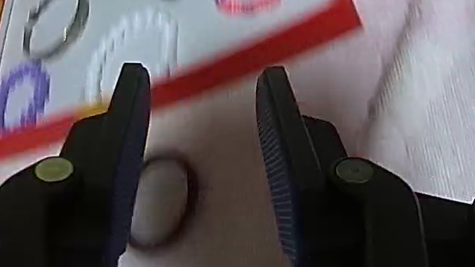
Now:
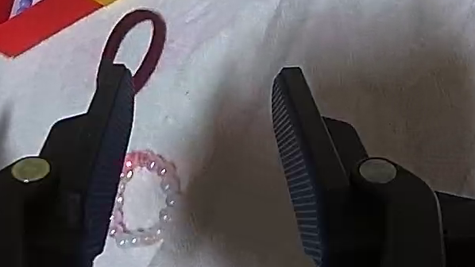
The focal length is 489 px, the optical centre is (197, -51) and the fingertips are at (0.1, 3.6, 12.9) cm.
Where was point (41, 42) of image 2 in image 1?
[26, 157]
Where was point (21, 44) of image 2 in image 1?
[0, 153]
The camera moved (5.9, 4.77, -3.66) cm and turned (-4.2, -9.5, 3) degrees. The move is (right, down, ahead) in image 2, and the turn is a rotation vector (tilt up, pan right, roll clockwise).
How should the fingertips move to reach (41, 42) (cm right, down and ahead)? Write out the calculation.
Same point in image 1: (26, 157)
Lens distortion: too large to triangulate
Depth ≈ 33.8 cm
Right of the camera ≈ -11.3 cm
Down from the camera ≈ 6.7 cm
From the fingertips = (right, down, depth) - fingertips = (-11.3, 6.7, 33.8) - (0.1, 3.6, 12.9) = (-11.4, 3.1, 20.9) cm
Between the fingers? no
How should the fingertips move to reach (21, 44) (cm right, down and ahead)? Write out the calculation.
Same point in image 1: (0, 153)
Lens distortion: too large to triangulate
Depth ≈ 34.0 cm
Right of the camera ≈ -13.0 cm
Down from the camera ≈ 6.9 cm
From the fingertips = (right, down, depth) - fingertips = (-13.0, 6.9, 34.0) - (0.1, 3.6, 12.9) = (-13.1, 3.3, 21.1) cm
Between the fingers? no
